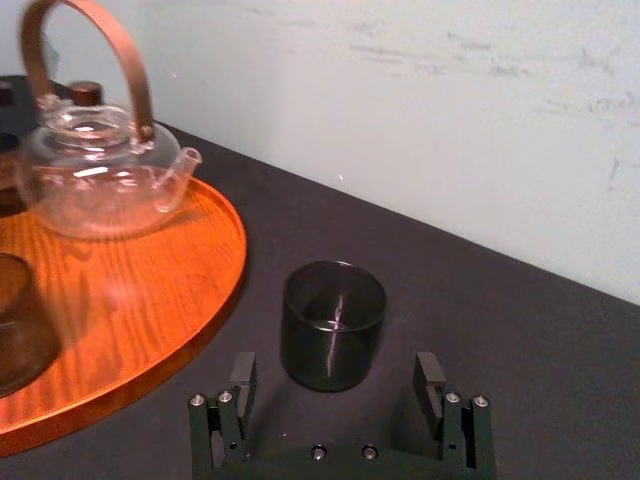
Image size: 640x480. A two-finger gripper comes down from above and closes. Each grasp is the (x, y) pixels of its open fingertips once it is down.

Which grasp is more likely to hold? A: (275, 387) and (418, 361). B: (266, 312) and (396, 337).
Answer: B

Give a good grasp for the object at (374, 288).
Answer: [[267, 313], [395, 336]]

